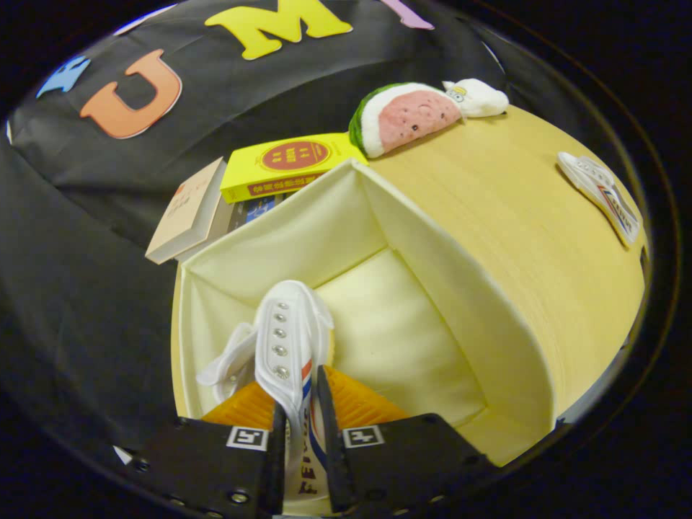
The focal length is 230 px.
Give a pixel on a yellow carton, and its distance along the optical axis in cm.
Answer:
(290, 164), 36.6 cm

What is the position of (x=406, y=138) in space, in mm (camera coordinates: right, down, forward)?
(130, -268, 383)

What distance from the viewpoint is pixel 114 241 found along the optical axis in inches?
19.07

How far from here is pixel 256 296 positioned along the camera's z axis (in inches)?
9.61

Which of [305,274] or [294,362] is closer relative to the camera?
[294,362]

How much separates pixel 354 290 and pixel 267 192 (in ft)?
0.796

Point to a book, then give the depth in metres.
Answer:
[185, 213], 0.354 metres

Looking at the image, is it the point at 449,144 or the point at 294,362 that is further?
the point at 449,144

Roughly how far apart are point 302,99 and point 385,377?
721mm

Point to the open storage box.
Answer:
(452,288)

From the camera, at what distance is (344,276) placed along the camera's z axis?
29.4cm

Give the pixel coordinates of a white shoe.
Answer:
(290, 339)

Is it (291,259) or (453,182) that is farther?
(453,182)

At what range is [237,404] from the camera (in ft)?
0.267

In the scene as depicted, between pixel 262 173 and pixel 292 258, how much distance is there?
232 millimetres

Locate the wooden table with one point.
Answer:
[524, 215]

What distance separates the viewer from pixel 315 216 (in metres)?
0.190

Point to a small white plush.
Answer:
(477, 97)

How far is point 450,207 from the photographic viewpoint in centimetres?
32.0

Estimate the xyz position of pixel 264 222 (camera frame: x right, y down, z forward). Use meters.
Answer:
(-0.063, -0.034, 0.174)

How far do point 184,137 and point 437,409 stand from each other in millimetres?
825

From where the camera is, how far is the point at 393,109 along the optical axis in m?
0.339

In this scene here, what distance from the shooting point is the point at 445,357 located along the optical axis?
210mm
